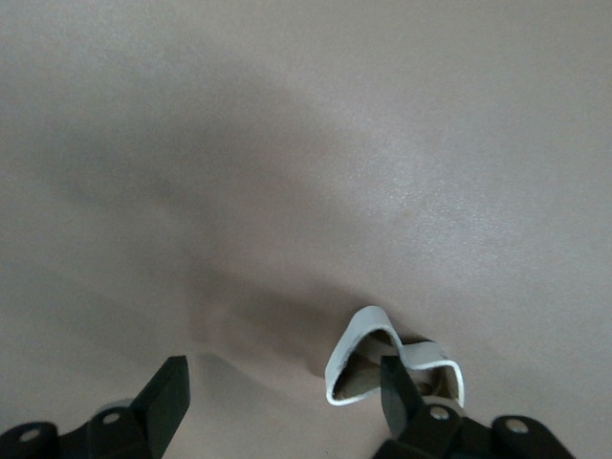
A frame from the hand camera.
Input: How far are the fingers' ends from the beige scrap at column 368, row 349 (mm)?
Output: about 38 millimetres
